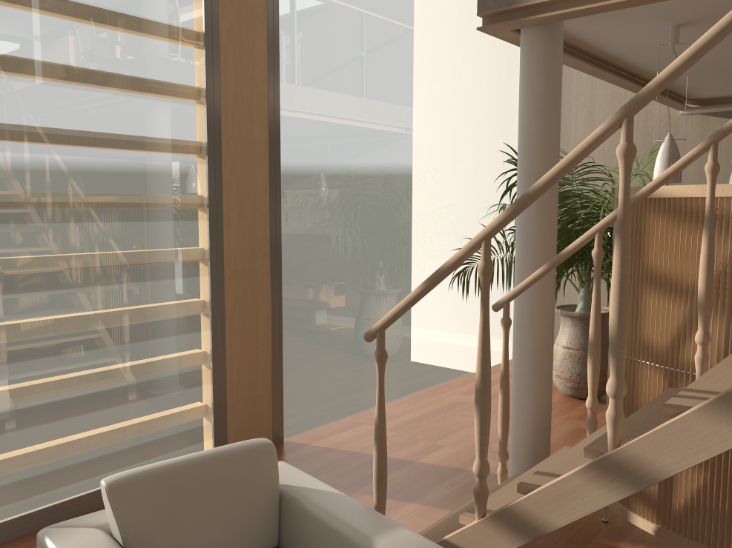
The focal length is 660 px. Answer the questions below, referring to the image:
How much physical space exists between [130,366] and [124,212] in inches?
31.9

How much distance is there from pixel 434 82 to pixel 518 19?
244 centimetres

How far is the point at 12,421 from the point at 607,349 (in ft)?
13.6

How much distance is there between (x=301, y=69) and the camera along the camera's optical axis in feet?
14.0

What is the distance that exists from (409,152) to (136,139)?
7.81ft

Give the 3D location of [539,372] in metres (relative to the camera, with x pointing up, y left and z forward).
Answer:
(-0.49, -0.86, 3.26)

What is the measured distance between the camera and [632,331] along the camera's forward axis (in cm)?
301

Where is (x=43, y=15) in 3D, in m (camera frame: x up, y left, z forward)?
(1.19, 1.48, 3.02)

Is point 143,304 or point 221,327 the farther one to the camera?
point 221,327

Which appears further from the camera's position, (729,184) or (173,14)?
(173,14)

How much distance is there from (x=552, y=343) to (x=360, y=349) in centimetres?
191

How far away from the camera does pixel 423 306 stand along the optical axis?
18.1 ft

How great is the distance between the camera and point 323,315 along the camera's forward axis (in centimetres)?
459

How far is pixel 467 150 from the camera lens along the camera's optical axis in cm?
588

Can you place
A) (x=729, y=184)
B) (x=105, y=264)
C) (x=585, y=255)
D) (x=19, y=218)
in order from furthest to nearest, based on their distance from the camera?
(x=585, y=255) → (x=105, y=264) → (x=19, y=218) → (x=729, y=184)

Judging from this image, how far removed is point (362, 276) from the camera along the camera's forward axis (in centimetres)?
488

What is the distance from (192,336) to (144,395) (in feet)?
1.37

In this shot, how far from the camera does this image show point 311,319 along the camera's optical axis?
450 centimetres

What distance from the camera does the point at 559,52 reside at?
10.3 ft

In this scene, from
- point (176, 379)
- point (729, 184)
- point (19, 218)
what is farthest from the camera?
point (176, 379)

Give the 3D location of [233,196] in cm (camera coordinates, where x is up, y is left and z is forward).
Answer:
(46, 79, 392)

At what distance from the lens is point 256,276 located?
13.4 ft

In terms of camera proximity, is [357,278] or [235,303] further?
[357,278]
